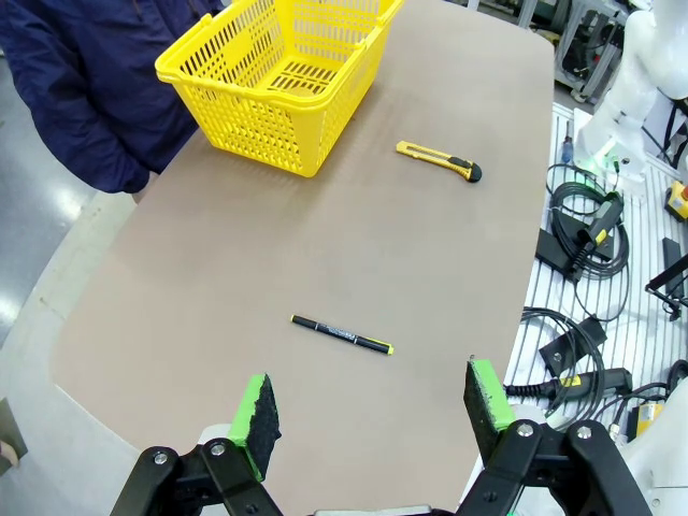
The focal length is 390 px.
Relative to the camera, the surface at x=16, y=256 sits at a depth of 58.9in.
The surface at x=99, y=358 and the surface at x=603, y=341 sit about 33.4in from each other.
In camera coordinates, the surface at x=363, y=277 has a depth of 20.4in.
